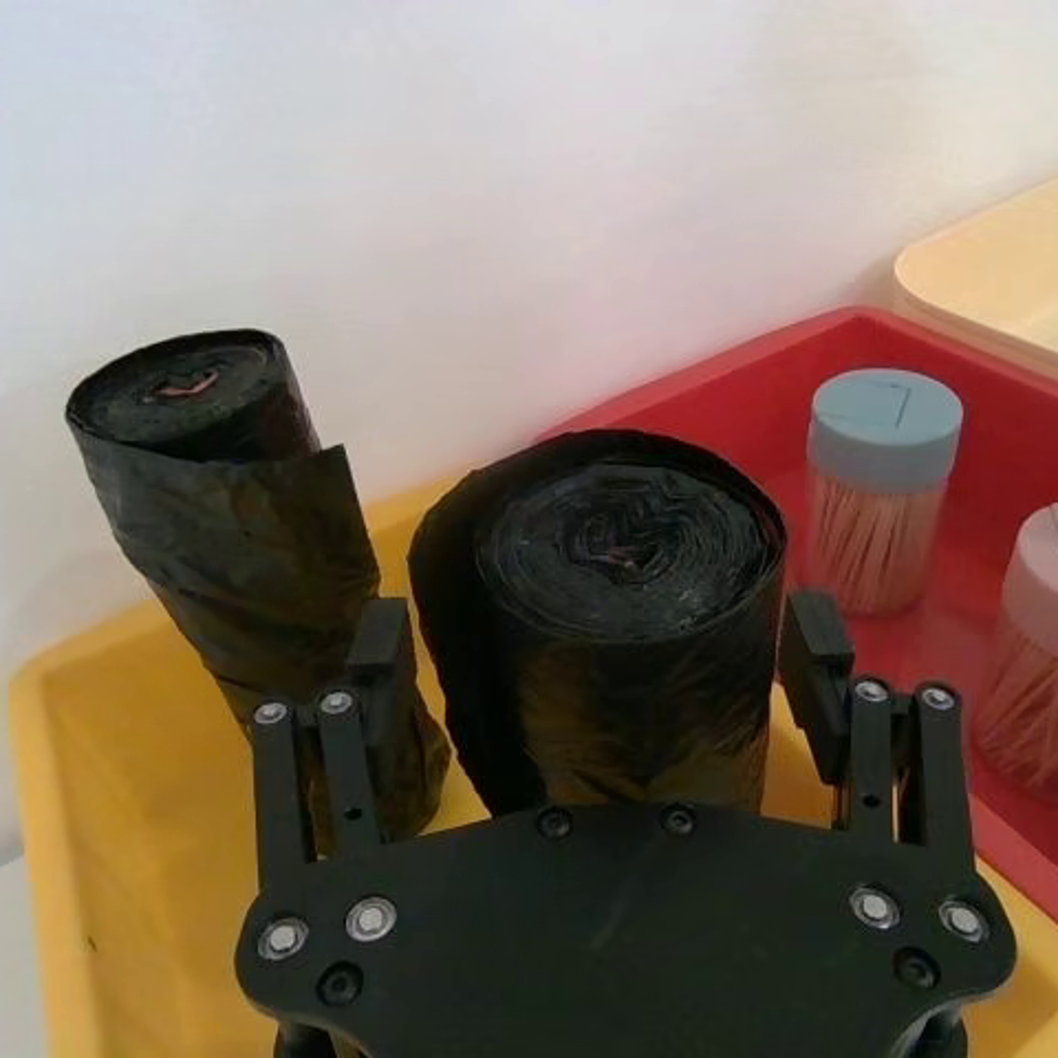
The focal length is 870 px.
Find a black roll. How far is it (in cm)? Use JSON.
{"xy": [600, 571], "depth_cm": 12.3}
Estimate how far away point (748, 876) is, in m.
0.099
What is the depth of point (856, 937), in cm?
9.2
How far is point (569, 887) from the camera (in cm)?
9.9
